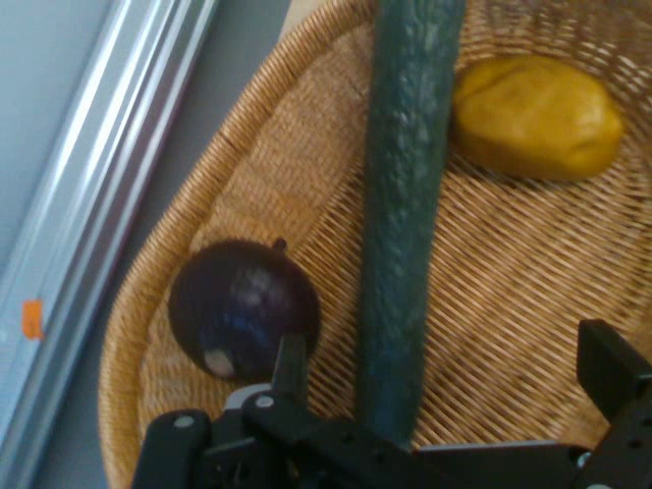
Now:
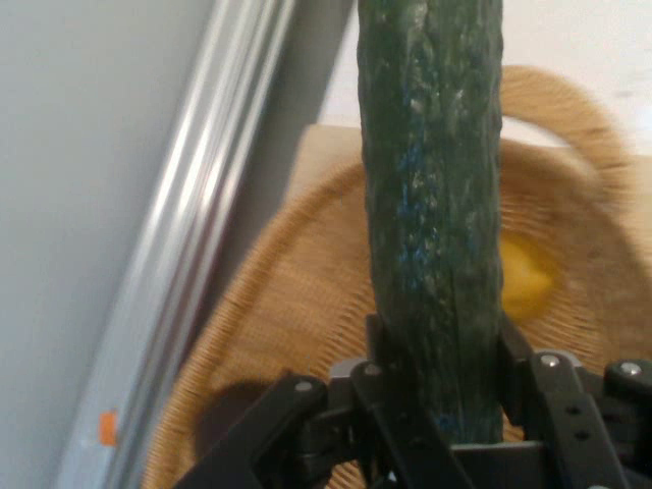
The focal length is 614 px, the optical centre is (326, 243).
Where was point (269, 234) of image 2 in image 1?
[279, 57]
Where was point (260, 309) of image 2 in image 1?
[255, 157]
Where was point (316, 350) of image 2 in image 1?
[314, 216]
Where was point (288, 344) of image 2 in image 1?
[282, 206]
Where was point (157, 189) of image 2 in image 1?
[103, 42]
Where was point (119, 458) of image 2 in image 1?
[45, 354]
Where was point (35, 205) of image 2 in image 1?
out of view
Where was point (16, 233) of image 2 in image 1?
out of view
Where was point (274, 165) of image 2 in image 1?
[244, 30]
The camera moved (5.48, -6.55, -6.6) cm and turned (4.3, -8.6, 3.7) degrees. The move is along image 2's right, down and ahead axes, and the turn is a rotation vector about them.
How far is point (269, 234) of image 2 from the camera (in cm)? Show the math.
In image 1: (279, 57)
Lens distortion: small
Without the rotation = (279, 57) rotated by (-4.3, 8.6, -3.7) degrees = (361, 107)
Disparity in y = 107 - 234 = -127 px
Pixels from centre = 107 - 243 = -136 px
Depth = (focal length · move down - pixels from centre · move ahead) / disparity = (614 · (-6.55) - (-136) · (-6.6)) / (-127) = (-4021.7 - 897.6) / (-127) = -4919.3 / (-127) = 38.7 cm
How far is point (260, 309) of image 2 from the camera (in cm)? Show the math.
In image 1: (255, 157)
Lens distortion: small
Without the rotation = (255, 157) rotated by (-4.3, 8.6, -3.7) degrees = (344, 206)
Disparity in y = 206 - 309 = -103 px
Pixels from centre = 206 - 243 = -37 px
Depth = (focal length · move down - pixels from centre · move ahead) / disparity = (614 · (-6.55) - (-37) · (-6.6)) / (-103) = (-4021.7 - 244.2) / (-103) = -4265.9 / (-103) = 41.4 cm
